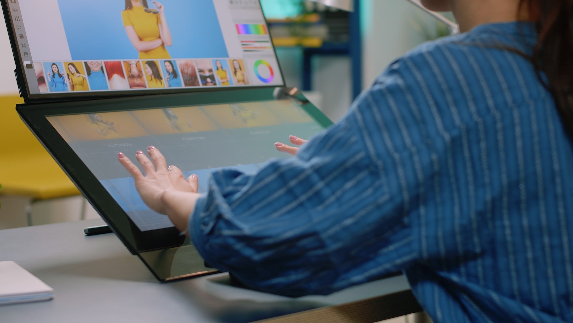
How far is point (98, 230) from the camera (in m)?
2.327
